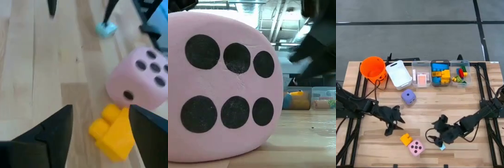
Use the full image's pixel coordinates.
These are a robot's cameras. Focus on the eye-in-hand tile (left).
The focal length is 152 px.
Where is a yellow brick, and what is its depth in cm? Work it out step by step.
Pixel: (113, 134)
Edges: (99, 117), (133, 145)
Size in the image = sqrt((133 - 99)^2 + (145 - 117)^2) = 44 px
Real size ≈ 5.7 cm
Distance from the camera = focal length * real size / size in the image = 152 * 5.7 / 44 = 19.7 cm
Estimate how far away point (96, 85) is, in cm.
26.6
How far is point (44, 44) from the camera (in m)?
0.279
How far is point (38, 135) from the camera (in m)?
0.063
